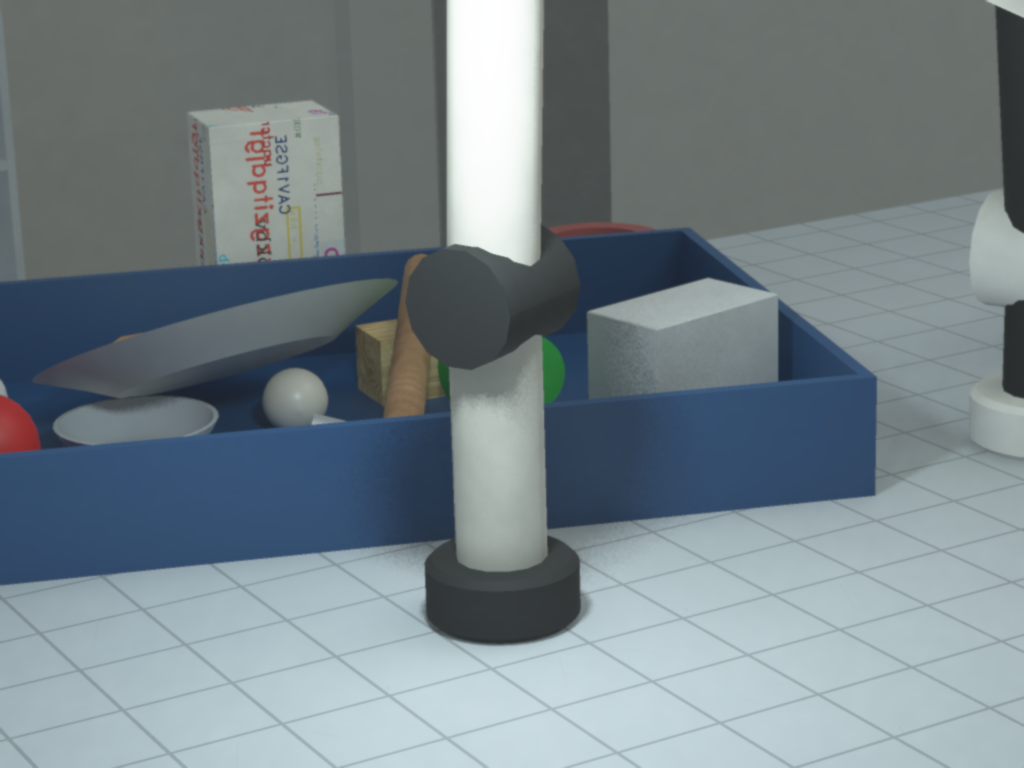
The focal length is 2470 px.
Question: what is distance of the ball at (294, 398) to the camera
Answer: 160 cm

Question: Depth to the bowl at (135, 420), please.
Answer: 162 cm

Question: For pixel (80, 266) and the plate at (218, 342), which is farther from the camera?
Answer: pixel (80, 266)

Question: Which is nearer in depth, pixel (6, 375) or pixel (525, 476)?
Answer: pixel (525, 476)

